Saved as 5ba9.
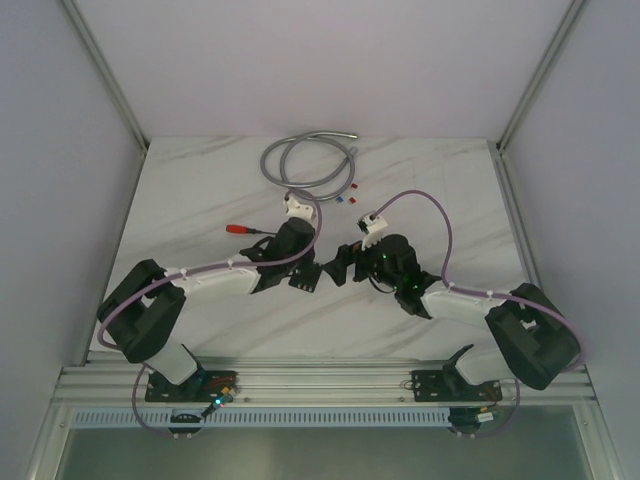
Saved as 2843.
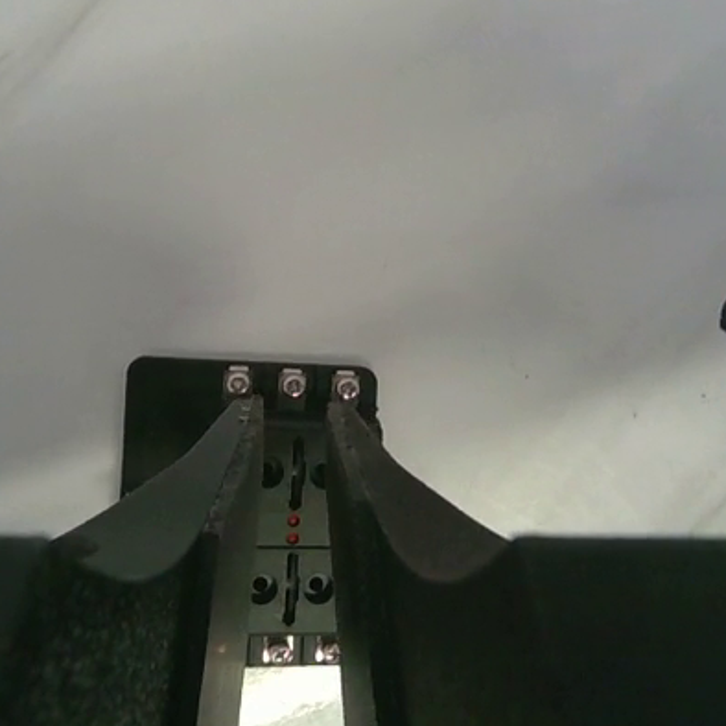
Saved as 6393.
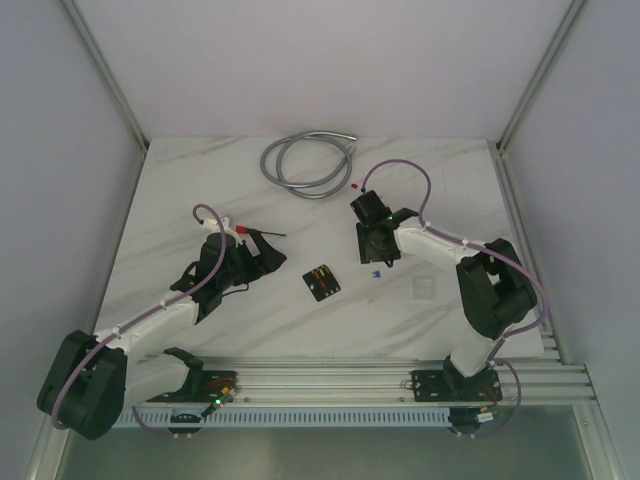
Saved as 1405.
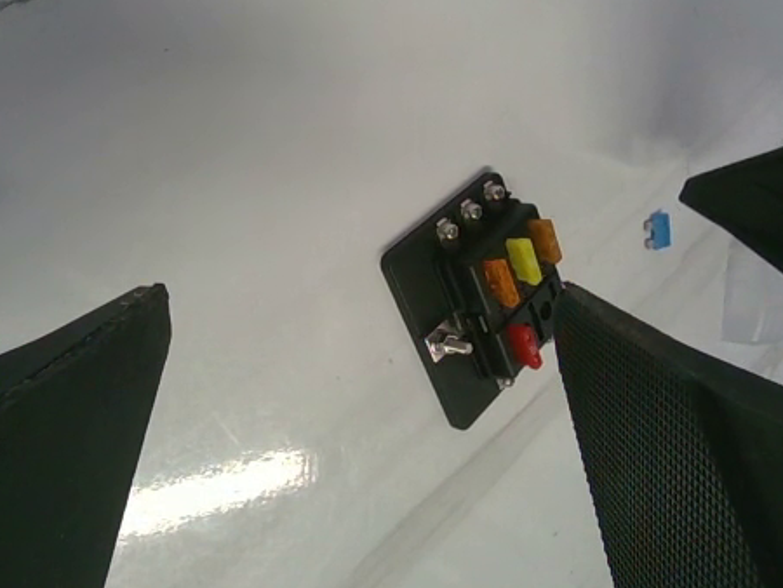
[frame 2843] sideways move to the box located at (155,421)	left: 3.2 cm
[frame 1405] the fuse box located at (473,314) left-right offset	right: 5.0 cm
